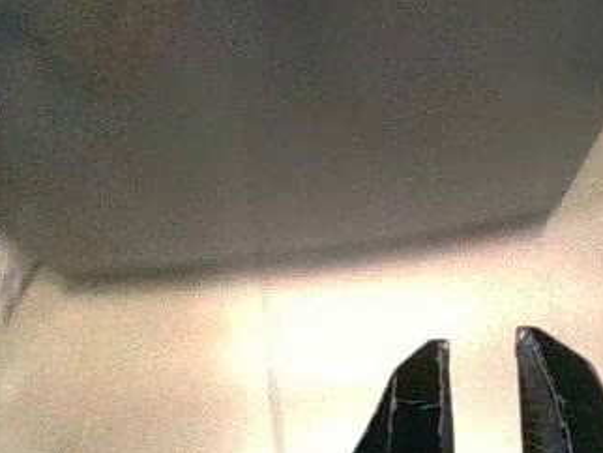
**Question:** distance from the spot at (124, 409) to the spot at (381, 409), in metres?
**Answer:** approx. 0.733 metres

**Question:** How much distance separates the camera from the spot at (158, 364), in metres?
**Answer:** approx. 0.797 metres

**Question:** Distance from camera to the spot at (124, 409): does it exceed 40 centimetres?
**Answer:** yep

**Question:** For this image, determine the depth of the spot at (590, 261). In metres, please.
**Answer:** approx. 0.788 metres

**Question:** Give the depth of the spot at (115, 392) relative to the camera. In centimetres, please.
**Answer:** approx. 78.8 centimetres

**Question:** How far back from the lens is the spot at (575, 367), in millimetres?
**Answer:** approx. 89 millimetres

